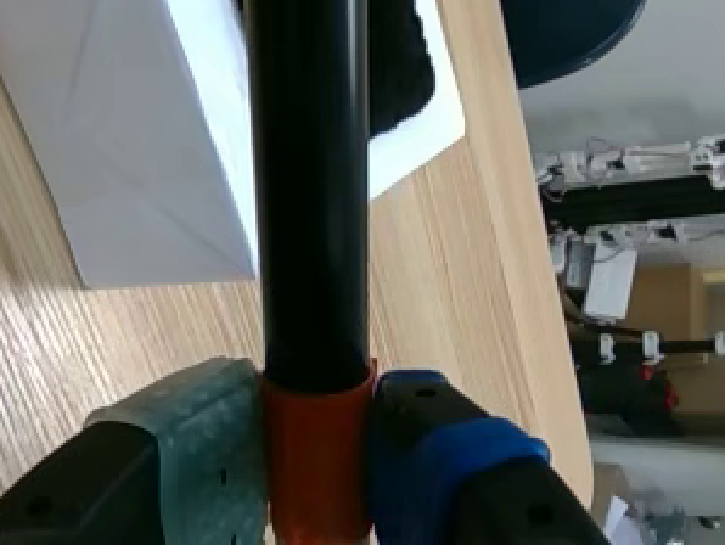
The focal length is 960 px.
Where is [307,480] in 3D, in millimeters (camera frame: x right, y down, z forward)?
(-7, 28, 124)

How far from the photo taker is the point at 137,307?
1.171 ft

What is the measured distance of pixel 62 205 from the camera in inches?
12.77

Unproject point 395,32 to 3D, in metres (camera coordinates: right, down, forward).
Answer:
(0.012, -0.084, 0.347)

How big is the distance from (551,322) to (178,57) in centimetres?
43.6

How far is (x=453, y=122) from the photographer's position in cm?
39.7

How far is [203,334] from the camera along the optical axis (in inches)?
15.11

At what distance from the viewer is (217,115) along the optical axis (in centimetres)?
28.1

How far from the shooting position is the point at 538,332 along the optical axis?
642 mm

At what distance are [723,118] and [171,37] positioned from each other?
5.877ft

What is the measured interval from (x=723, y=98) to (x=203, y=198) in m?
1.730

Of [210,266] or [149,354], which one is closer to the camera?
[210,266]

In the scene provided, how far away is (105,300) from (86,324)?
1.2cm

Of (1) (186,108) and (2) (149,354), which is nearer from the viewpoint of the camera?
(1) (186,108)

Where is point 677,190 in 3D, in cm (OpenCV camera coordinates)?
(64.4, -16.5, 194.4)

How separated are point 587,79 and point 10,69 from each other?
1.708m

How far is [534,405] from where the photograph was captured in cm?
63.0

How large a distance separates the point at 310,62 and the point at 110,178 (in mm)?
211

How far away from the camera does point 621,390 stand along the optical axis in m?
2.443

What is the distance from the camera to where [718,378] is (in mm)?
2496
